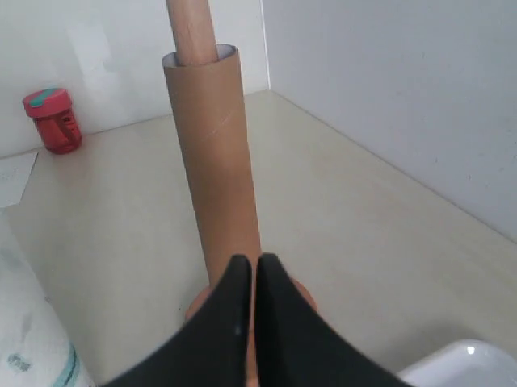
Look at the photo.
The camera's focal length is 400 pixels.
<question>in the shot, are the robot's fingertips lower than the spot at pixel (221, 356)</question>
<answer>No.</answer>
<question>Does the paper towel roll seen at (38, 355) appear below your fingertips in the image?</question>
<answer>Yes.</answer>
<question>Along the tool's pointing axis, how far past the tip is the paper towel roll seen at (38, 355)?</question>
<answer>Approx. 108 millimeters.</answer>
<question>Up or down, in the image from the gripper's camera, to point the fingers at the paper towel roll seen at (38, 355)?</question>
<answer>Down.</answer>
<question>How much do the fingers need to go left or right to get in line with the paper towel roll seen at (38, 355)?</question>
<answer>143 millimeters left.</answer>
